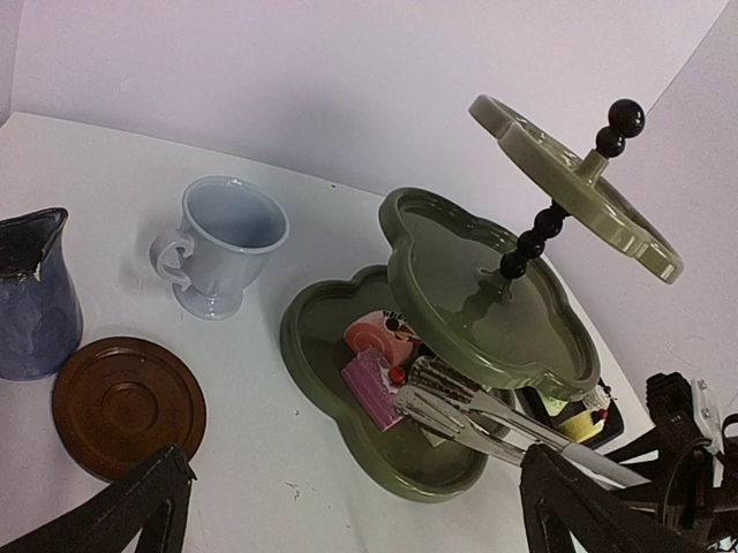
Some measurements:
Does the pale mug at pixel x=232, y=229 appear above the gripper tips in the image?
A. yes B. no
A
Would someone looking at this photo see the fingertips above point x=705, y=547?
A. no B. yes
B
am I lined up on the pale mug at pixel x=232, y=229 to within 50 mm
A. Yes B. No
B
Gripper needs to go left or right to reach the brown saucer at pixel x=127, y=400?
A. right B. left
B
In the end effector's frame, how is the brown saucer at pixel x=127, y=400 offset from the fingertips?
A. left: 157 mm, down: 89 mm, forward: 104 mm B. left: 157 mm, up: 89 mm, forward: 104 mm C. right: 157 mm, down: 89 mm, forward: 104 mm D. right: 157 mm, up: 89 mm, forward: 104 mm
A
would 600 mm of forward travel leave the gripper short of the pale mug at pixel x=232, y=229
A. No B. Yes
A
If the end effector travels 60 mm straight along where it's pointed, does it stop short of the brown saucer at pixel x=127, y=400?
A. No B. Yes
B
